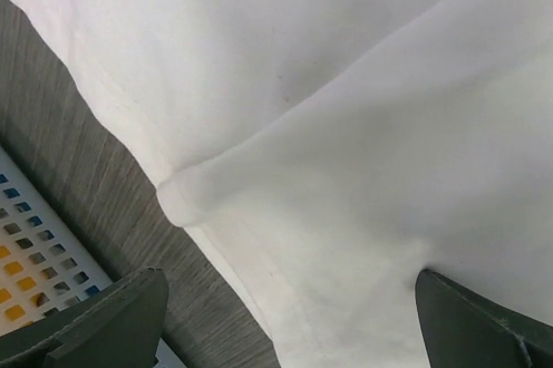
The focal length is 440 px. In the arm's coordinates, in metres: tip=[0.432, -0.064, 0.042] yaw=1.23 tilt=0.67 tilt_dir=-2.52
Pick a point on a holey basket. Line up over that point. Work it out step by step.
Holey basket: pixel (16, 267)
Spot straight below the gripper: (320, 252)
Offset right in the image ≈ -0.155 m
Offset up in the image ≈ -0.040 m
Image right, in the arm's axes = (cos(yaw), sin(yaw)) = (cos(1.23), sin(1.23)) = (0.334, 0.942)
Image up, in the arm's axes = (-sin(yaw), cos(yaw)) = (-0.942, 0.334)
Move = offset right × image right + offset up × image up = -0.155 × (0.334, 0.942) + (-0.040) × (-0.942, 0.334) = (-0.014, -0.159) m
Target = tip + move = (0.432, -0.064) + (-0.014, -0.159) = (0.418, -0.223) m
Length of the move = √((-0.014)² + (-0.159)²) = 0.160 m
Lined up to begin with (within 0.02 m)? 0.160 ≥ 0.02, so no
